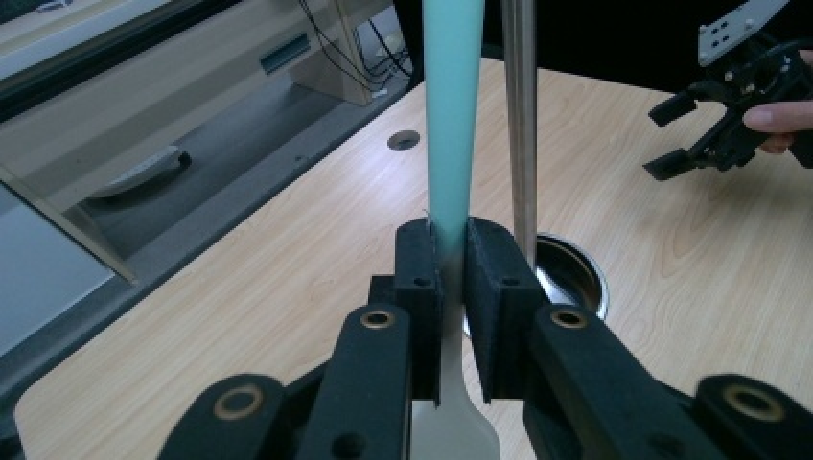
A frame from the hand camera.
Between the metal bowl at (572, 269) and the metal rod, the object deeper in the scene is the metal bowl.
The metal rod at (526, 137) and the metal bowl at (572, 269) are 19.7 cm apart.
